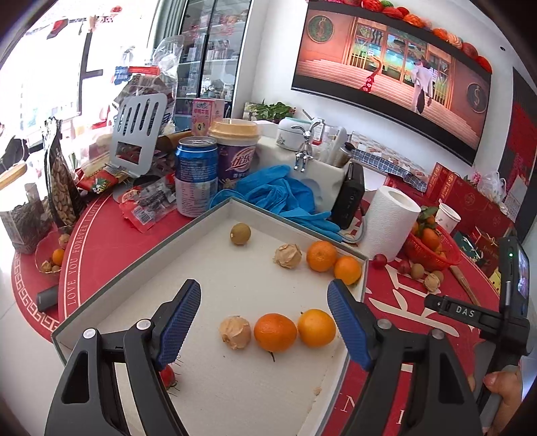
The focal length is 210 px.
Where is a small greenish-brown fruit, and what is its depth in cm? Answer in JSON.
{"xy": [240, 233], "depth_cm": 25.6}
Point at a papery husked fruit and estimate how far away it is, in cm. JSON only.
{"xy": [235, 332], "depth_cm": 14.5}
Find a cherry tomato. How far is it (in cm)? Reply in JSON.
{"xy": [168, 375], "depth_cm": 11.2}
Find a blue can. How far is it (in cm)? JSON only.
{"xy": [196, 174], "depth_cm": 24.9}
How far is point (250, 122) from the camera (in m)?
0.291
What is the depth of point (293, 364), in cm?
15.0
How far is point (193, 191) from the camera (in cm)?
26.2
